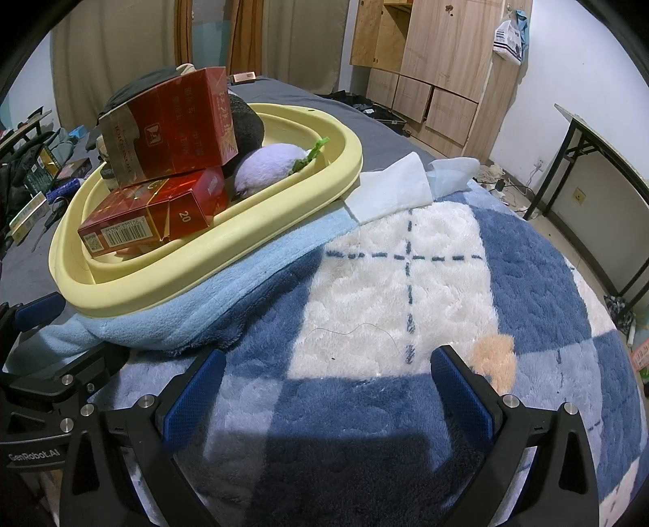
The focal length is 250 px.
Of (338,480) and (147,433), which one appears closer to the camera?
(147,433)

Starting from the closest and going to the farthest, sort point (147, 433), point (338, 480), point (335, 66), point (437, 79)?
point (147, 433), point (338, 480), point (437, 79), point (335, 66)

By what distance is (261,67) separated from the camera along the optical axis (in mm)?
1249

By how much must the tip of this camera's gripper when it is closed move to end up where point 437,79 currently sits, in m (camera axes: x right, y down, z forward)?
(0.736, -1.349, 1.031)

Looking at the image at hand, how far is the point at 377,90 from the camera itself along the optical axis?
5.342 feet

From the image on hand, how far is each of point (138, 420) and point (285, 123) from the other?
27.4 centimetres

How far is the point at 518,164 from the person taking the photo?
50.97 inches

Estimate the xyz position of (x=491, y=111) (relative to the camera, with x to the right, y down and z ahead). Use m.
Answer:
(1.085, -1.088, 1.111)

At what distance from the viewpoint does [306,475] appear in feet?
0.275

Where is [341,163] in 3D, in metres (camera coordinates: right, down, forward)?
(0.010, -0.076, 0.157)

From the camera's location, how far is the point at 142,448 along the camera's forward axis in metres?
0.042

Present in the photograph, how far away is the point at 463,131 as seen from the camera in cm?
124.4

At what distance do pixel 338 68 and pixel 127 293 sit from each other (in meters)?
2.260

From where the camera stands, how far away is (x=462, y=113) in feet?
3.843

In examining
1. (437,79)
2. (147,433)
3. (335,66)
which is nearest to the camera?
(147,433)

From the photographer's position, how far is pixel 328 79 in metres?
1.604

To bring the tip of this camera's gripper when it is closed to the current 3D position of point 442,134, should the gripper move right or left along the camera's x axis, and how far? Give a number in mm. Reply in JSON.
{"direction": "right", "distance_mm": 791}

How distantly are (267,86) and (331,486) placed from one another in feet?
1.961

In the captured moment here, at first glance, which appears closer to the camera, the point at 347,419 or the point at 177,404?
the point at 177,404

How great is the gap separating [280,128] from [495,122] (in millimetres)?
1811

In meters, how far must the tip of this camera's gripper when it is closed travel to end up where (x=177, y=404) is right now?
0.082

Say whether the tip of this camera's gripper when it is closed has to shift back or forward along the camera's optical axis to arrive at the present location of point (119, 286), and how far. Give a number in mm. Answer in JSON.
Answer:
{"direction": "back", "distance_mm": 36}

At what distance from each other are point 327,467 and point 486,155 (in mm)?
2073

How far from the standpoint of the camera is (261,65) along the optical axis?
4.070 ft

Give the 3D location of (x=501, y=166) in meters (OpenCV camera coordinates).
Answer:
(1.326, -0.834, 1.427)

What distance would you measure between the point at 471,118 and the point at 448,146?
0.283m

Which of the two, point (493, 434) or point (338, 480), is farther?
point (338, 480)
